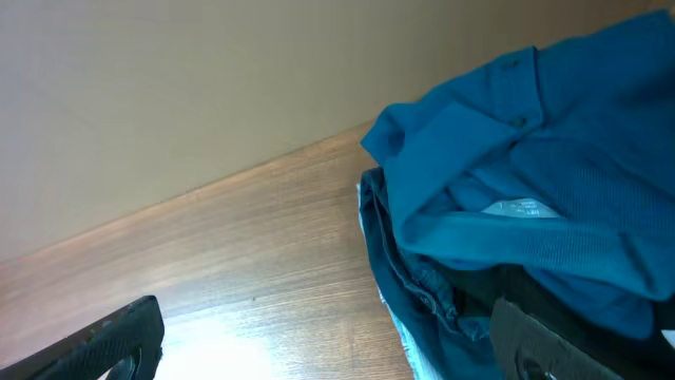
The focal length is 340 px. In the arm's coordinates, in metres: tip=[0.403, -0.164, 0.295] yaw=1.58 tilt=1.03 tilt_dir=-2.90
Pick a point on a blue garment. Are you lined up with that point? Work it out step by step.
Blue garment: pixel (548, 179)
Spot straight below the gripper: (444, 377)
Gap right in the picture ≈ 0.101 m
Gap up in the picture ≈ 0.106 m
Picture right, in the arm's axes = (cos(yaw), sin(yaw)) = (cos(1.58), sin(1.58)) = (-0.009, 1.000)
Picture up, in the arm's axes = (-sin(yaw), cos(yaw)) = (-1.000, -0.009)
Move = gap right × picture right + gap up × picture up = 0.101 × (-0.009, 1.000) + 0.106 × (-1.000, -0.009) = (-0.107, 0.100) m
Target = tip + move = (0.403, -0.164) + (-0.107, 0.100) = (0.296, -0.064) m
Distance to move = √((-0.107)² + 0.100²) = 0.146 m
Lined up (within 0.02 m)? 0.146 ≥ 0.02, so no
